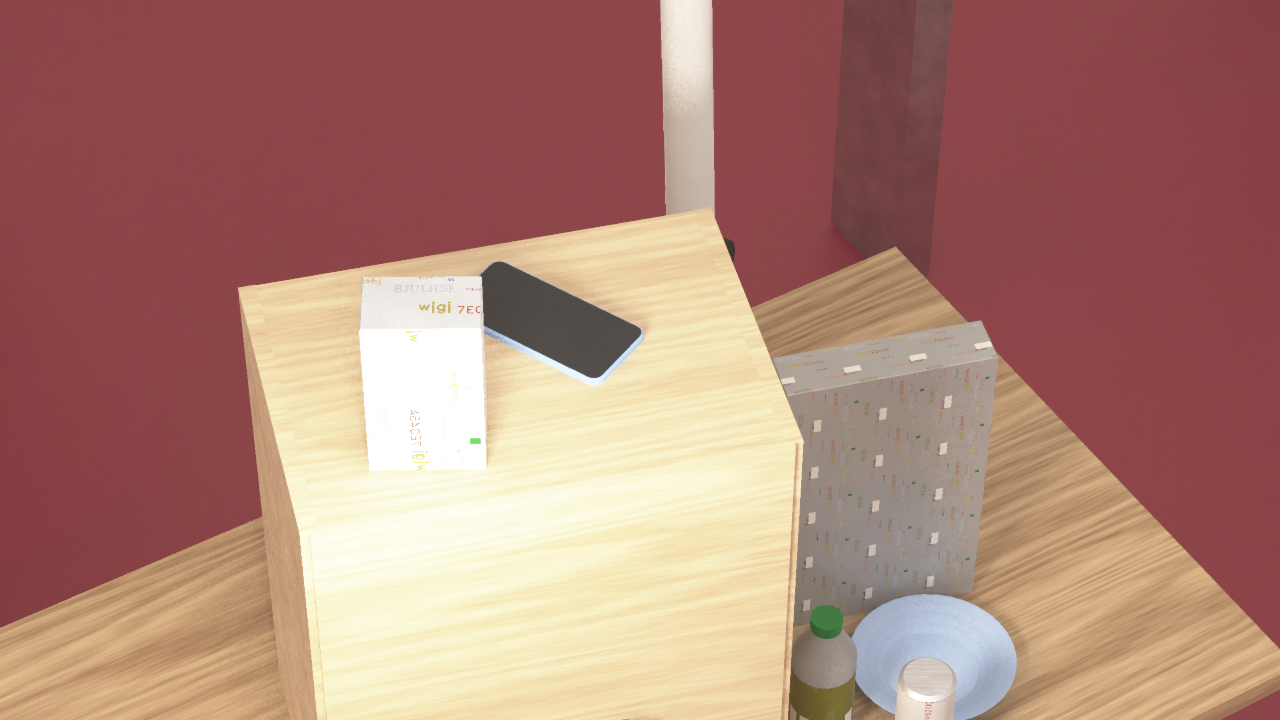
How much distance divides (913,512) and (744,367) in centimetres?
45.1

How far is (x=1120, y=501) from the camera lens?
11.451 ft

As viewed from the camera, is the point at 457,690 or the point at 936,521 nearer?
the point at 457,690

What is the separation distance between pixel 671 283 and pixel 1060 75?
2.440 metres

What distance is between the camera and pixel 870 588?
11.022 ft

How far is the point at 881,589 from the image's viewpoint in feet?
11.040

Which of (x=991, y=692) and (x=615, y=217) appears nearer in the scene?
(x=991, y=692)

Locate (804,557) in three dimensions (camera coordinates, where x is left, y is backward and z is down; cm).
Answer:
(-15.6, -330.1, 18.8)

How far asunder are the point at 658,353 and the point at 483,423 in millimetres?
202

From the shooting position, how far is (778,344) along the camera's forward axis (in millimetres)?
3645

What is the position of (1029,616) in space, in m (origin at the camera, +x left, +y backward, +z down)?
(-0.380, -3.383, 0.250)

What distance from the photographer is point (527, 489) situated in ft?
9.198

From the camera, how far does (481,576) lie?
2854 mm

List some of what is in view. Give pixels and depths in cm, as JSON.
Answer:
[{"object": "plate", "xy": [940, 638], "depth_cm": 335.7}]

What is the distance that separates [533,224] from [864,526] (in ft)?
6.052

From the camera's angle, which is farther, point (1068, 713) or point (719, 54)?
point (719, 54)

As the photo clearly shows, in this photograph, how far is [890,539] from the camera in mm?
3315

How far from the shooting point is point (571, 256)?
2.996 m
